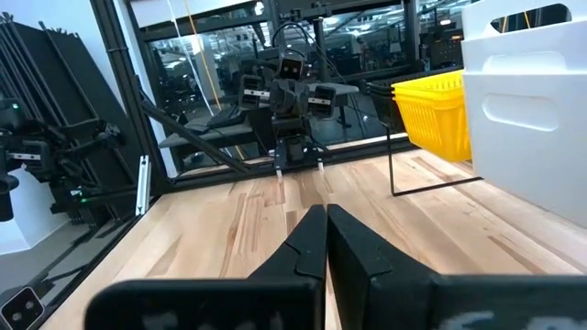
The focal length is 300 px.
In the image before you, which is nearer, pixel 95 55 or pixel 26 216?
pixel 26 216

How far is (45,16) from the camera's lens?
2.81 metres

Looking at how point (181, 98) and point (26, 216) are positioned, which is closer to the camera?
point (26, 216)

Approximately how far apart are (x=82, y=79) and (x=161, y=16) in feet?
4.67

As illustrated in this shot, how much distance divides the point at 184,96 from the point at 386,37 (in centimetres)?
251.7

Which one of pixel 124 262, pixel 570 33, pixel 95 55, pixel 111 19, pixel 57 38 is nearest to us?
pixel 570 33

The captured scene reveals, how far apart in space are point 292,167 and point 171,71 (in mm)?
3473

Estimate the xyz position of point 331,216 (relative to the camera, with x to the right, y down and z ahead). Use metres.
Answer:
(0.009, 0.016, 0.094)

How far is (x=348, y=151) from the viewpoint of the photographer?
0.80 m

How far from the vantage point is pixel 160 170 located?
0.74 metres

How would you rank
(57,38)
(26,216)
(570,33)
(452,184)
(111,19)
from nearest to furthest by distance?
(570,33) < (452,184) < (111,19) < (26,216) < (57,38)

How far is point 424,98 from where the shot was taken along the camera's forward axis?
299 millimetres

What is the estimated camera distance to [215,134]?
1.15 m

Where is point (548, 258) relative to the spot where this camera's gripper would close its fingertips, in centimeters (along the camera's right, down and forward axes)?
(27.3, 8.7, 23.2)

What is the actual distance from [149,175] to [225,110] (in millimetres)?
851

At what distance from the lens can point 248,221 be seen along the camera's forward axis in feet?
1.78

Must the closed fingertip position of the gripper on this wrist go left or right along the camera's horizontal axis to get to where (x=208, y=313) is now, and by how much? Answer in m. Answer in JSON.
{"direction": "left", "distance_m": 0.022}

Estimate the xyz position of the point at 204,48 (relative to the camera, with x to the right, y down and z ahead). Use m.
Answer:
(-1.198, -1.440, 3.593)

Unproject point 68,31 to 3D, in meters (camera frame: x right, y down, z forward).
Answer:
(-2.368, -1.365, 2.974)

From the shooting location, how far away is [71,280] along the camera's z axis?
44.3cm

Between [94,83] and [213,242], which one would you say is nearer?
[213,242]

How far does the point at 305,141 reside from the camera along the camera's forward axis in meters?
0.77

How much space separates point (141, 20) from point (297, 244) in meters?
4.59

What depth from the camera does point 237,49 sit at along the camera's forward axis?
3569mm

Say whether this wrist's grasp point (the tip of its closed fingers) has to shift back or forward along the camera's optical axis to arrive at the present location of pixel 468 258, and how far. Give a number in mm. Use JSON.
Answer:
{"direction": "forward", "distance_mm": 253}

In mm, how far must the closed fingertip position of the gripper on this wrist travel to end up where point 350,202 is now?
451

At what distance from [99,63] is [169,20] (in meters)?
1.02
